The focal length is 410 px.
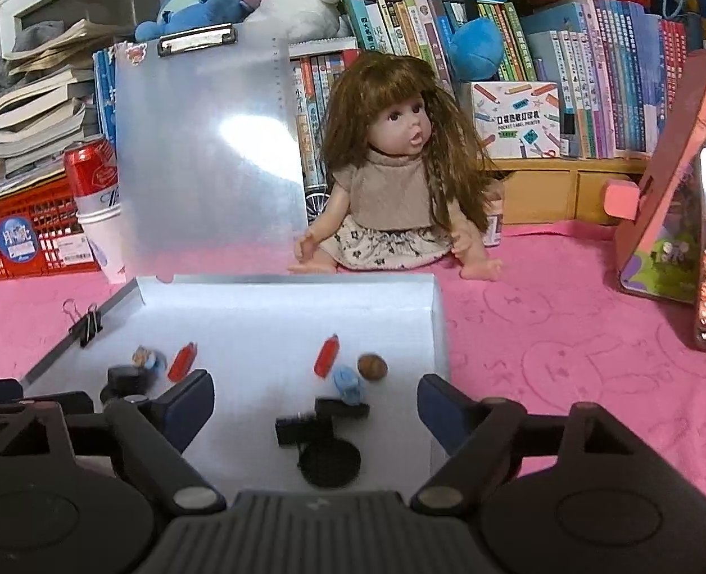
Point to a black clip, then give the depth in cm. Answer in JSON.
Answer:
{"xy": [301, 424], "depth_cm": 23.5}

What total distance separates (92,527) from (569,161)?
0.566 m

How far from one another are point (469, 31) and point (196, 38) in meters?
0.332

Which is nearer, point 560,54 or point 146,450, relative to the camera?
point 146,450

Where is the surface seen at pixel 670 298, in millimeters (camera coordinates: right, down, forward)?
(314, 13, 326)

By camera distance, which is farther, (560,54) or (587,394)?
(560,54)

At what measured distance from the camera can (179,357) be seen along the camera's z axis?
30.8 centimetres

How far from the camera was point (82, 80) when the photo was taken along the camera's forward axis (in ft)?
1.358

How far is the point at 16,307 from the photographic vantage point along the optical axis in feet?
1.411

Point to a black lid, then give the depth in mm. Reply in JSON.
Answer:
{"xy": [329, 461], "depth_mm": 218}

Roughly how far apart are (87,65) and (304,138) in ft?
1.065

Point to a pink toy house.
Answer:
(684, 182)

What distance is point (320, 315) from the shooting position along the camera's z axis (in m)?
0.361

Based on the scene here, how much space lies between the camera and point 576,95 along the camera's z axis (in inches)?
17.55

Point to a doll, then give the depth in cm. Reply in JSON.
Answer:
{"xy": [397, 188], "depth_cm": 42.2}

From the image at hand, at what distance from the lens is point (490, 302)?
1.212 feet

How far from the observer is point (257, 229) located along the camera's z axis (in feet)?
1.514

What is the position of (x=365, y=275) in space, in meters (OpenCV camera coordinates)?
(0.011, -0.010, 0.368)

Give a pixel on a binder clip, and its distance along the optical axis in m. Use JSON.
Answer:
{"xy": [85, 324], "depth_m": 0.318}

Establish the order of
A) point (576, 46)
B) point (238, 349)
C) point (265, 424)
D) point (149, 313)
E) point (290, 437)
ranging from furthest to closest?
1. point (576, 46)
2. point (149, 313)
3. point (238, 349)
4. point (265, 424)
5. point (290, 437)

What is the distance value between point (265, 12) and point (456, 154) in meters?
0.330

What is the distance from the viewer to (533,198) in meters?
0.492
